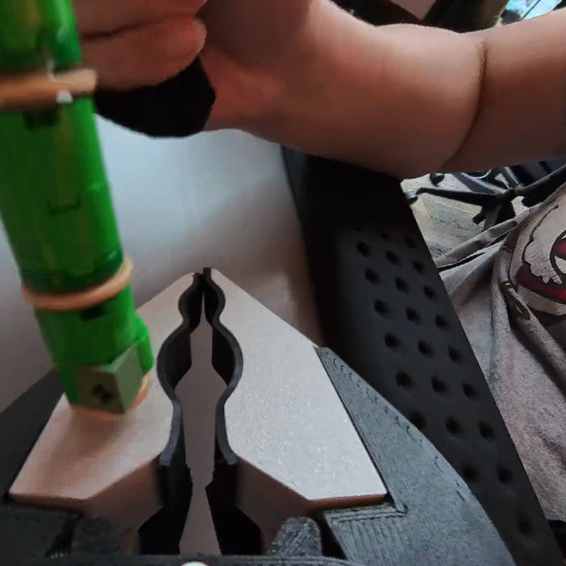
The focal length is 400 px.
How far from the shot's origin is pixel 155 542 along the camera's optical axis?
0.127 metres

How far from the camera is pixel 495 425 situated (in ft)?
0.746

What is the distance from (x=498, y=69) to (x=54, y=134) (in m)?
0.334

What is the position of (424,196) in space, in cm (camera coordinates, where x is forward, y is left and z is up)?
(220.4, -66.7, 41.8)

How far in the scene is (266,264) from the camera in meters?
0.237

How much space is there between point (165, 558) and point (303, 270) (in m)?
0.210

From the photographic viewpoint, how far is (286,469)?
0.222 feet

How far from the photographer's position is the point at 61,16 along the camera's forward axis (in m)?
0.041

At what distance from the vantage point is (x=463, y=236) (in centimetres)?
209.5

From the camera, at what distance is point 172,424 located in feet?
0.238

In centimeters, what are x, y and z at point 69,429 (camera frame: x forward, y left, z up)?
(6.7, 4.1, -2.8)

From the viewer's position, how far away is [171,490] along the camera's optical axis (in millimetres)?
71

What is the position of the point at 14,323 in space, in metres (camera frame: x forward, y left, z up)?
(0.141, 0.107, -0.016)

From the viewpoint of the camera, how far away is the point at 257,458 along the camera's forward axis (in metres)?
0.068

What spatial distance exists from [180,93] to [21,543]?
0.407 ft

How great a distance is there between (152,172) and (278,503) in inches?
8.34
